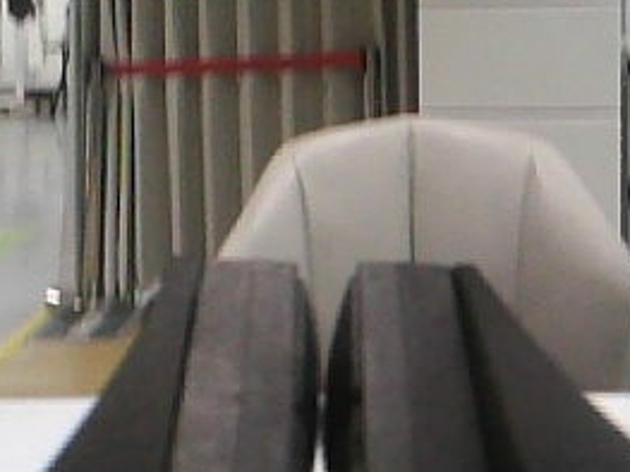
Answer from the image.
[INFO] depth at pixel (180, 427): 9.0 centimetres
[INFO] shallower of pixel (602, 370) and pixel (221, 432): pixel (221, 432)
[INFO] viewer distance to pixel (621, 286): 130.5 centimetres
